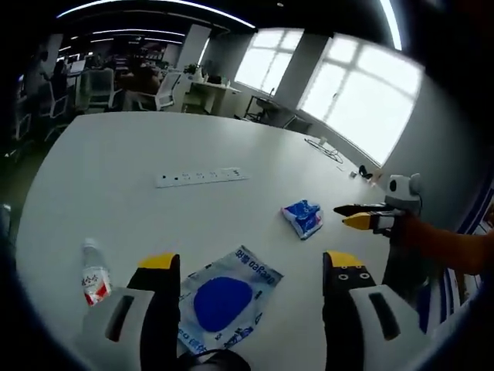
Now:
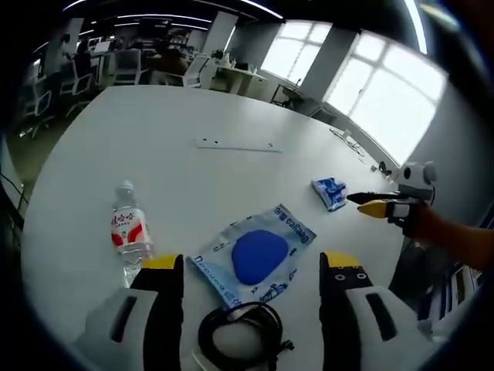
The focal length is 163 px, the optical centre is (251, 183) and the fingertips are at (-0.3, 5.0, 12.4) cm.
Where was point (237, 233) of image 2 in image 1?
[197, 283]
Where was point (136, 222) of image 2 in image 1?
[100, 284]
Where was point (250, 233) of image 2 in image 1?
[211, 282]
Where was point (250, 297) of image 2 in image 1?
[214, 344]
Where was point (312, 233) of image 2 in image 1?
[278, 274]
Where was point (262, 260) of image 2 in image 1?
[224, 308]
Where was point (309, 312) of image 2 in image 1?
[280, 350]
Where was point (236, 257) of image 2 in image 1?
[198, 307]
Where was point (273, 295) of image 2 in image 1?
[238, 339]
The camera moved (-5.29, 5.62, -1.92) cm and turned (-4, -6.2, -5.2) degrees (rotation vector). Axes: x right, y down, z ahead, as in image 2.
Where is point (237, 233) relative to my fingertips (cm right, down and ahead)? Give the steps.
Same point in image 1: (197, 283)
Lens distortion: too large to triangulate
Depth ≈ 25.0 cm
Right of the camera ≈ -2.3 cm
Down from the camera ≈ 7.8 cm
Offset = (right, down, depth) - fingertips = (-2.3, 7.8, 25.0) - (-0.3, 5.0, 12.4) = (-2.0, 2.8, 12.6) cm
Would the fingertips close on that exact spot? no
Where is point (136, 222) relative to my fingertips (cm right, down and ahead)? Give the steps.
Same point in image 1: (100, 284)
Lens distortion: too large to triangulate
Depth ≈ 15.4 cm
Right of the camera ≈ -13.7 cm
Down from the camera ≈ 4.7 cm
Offset = (right, down, depth) - fingertips = (-13.7, 4.7, 15.4) - (-0.3, 5.0, 12.4) = (-13.4, -0.3, 3.0) cm
Would the fingertips close on that exact spot? no
